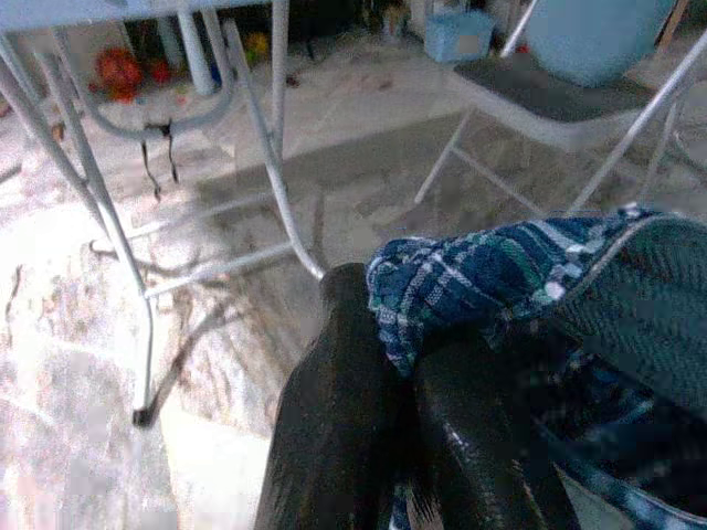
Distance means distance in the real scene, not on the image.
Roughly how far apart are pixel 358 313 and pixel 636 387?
0.393 ft

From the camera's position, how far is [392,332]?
64 millimetres

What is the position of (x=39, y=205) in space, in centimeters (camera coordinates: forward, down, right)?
(135.0, -17.9, -96.0)

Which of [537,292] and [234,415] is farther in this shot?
[234,415]

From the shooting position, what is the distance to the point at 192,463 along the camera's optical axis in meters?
0.793

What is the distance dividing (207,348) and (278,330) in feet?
0.514

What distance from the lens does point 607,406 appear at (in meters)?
0.143

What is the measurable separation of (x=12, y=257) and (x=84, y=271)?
0.223 metres

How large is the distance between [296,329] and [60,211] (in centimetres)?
87.4

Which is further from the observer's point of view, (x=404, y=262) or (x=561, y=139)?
(x=561, y=139)

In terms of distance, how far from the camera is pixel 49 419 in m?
0.858

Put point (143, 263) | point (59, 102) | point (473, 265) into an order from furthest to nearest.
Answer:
1. point (143, 263)
2. point (59, 102)
3. point (473, 265)

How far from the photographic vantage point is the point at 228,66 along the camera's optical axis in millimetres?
852

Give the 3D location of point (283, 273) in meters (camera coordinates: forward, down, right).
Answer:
(1.123, 0.021, -0.183)

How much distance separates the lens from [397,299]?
65mm

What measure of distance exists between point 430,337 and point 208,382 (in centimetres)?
92.6

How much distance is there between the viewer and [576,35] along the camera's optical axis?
0.926 metres

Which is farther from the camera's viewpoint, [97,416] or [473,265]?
[97,416]

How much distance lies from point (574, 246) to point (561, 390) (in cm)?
9.9

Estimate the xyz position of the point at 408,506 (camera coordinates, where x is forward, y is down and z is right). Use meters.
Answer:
(0.066, 0.036, 0.008)

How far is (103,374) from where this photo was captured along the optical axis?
0.924 metres

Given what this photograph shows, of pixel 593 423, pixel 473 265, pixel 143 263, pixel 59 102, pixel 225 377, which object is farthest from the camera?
pixel 143 263

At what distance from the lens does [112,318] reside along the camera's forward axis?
1.028 meters
